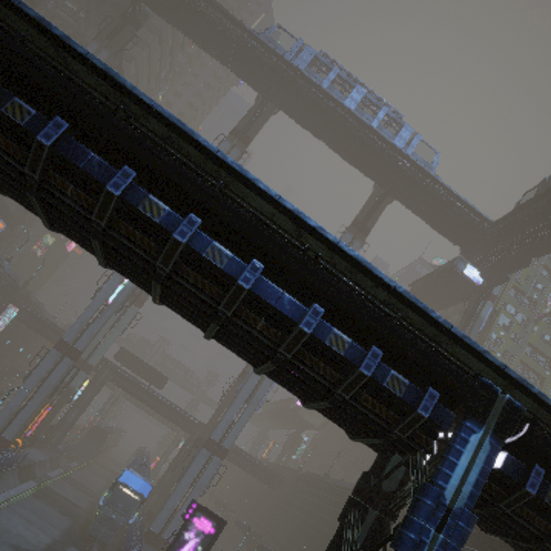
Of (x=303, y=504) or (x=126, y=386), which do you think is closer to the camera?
(x=303, y=504)

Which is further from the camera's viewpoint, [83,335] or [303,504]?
[303,504]

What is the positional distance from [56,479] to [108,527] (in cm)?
1669

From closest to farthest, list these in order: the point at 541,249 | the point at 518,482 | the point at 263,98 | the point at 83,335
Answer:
the point at 518,482 < the point at 83,335 < the point at 541,249 < the point at 263,98

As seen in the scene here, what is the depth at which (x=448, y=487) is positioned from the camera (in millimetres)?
8436

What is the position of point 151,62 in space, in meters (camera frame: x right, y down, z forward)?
(-18.27, -30.69, 77.84)

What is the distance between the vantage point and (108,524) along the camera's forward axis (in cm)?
3341

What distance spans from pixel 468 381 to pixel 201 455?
37250mm

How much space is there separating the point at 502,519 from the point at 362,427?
3.43 meters

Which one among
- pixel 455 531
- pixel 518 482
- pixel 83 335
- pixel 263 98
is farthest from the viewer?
pixel 263 98

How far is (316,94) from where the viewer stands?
162 ft

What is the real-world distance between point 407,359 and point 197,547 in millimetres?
21287

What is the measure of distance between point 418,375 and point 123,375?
55.6 metres

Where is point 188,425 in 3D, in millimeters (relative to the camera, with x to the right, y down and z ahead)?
(-10899, 19058, 59476)

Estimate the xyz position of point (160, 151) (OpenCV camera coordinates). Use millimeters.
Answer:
(-1961, -2046, 8805)

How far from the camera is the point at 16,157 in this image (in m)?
8.77

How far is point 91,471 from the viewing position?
65929 mm

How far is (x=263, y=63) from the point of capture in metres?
49.6

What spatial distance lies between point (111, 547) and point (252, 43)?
4512cm

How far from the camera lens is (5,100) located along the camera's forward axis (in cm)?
866

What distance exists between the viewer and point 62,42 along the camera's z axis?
28.3 ft

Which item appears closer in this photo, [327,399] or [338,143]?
[327,399]

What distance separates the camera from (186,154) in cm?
919
